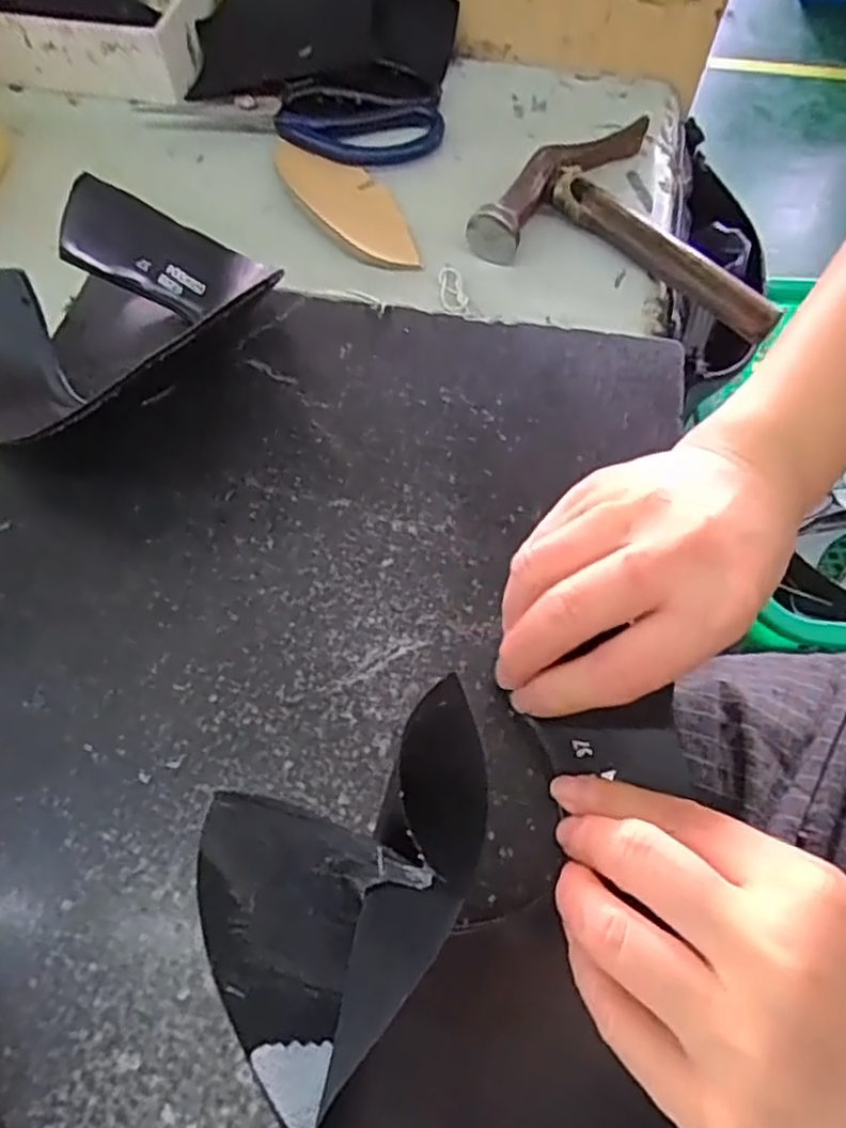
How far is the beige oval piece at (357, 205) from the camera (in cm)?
45.2
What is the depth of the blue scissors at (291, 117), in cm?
48.2
